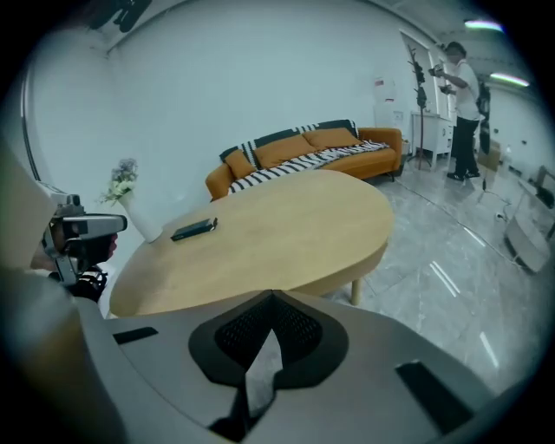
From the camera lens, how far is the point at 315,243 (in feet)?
0.722

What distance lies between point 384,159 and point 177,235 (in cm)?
146.4

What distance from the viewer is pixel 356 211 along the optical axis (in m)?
0.251

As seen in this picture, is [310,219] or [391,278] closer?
[310,219]

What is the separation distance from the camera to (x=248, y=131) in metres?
1.134

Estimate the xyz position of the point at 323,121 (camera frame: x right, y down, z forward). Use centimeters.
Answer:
(54.4, -115.0, 116.9)

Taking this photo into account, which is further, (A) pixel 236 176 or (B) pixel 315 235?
(A) pixel 236 176

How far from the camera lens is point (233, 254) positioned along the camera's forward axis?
25.6cm

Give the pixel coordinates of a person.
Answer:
[465,104]

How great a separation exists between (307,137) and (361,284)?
1.287m

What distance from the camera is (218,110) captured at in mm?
963

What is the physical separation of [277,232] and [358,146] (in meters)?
1.231

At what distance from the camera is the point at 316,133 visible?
1071mm

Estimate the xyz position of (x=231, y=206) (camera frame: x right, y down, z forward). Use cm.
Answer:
(-15.5, -6.8, 45.1)

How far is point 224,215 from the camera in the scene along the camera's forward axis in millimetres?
413

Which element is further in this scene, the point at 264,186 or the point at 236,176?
the point at 236,176

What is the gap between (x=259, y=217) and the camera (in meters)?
0.339

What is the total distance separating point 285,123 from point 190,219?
4.297 ft
